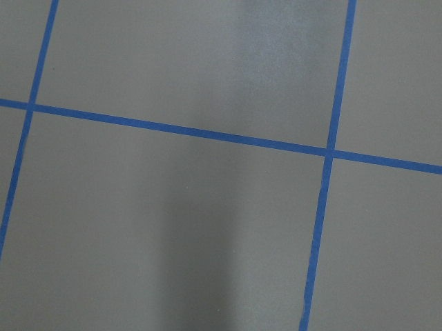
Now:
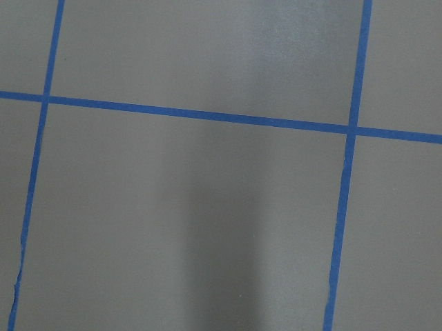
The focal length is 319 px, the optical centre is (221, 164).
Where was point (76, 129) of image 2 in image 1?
[60, 138]
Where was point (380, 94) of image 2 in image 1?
[356, 120]
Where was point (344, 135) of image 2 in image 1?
[322, 157]
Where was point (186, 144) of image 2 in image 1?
[170, 159]
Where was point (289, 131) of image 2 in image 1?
[271, 151]
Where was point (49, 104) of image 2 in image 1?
[34, 112]
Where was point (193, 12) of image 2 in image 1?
[184, 31]
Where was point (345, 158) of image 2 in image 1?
[322, 179]
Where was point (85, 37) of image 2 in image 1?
[75, 48]
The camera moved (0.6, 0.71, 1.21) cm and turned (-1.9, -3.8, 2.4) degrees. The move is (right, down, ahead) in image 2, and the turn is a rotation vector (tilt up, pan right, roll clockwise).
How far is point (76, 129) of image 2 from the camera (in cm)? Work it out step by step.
In image 1: (60, 138)
Lens distortion: small
Without the rotation = (60, 138) rotated by (1.9, 3.8, -2.4) degrees = (84, 134)
Shift in x = 84 - 76 = 8 px, too small to triangulate
Depth by eye ~ 43.0 cm
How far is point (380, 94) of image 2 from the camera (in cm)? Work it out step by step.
In image 1: (356, 120)
Lens distortion: small
Without the rotation = (356, 120) rotated by (1.9, 3.8, -2.4) degrees = (380, 101)
Shift in y = 101 - 94 = 7 px, too small to triangulate
Depth by eye ~ 37.4 cm
